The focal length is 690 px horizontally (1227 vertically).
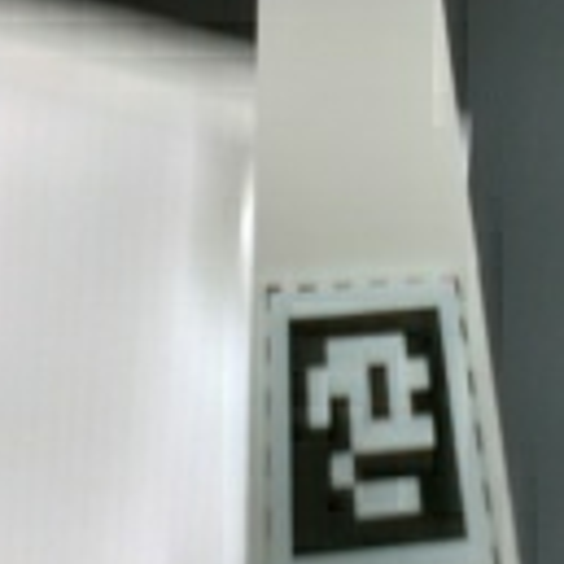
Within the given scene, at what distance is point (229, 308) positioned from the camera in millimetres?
224

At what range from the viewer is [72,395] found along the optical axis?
0.730 ft

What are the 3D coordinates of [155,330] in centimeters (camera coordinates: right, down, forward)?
(-4.0, 0.9, 22.3)

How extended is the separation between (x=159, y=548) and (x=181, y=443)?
21 millimetres

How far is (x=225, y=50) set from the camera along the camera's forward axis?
0.727 ft

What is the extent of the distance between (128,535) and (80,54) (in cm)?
8.6

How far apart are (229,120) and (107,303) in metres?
0.050

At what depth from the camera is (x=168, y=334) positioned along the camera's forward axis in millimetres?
223

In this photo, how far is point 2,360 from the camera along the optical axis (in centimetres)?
22.1

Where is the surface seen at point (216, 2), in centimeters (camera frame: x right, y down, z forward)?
(-2.0, -4.9, 22.1)

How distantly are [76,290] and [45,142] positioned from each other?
0.027 m

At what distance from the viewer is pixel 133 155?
22.0cm

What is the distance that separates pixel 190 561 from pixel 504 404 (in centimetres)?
11.1

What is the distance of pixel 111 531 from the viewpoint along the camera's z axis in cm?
22.6

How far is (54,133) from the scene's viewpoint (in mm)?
218

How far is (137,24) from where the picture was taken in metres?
0.220

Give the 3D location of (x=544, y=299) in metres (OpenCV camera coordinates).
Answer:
(0.090, 0.003, 0.232)

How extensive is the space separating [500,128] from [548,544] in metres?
0.084
